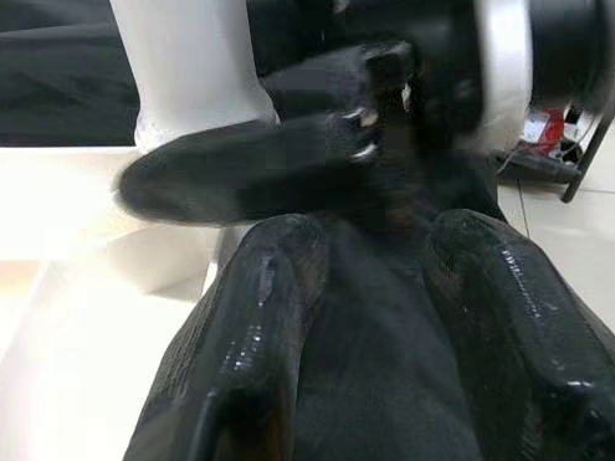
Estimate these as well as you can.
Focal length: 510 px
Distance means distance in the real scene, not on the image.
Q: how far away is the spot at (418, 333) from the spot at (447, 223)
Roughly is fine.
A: 0.11 m
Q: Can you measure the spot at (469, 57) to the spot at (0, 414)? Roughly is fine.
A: 0.17 m
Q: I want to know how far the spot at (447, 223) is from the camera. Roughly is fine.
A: 0.09 m
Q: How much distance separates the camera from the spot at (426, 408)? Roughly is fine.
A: 0.17 m
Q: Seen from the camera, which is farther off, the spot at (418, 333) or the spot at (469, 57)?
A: The spot at (418, 333)
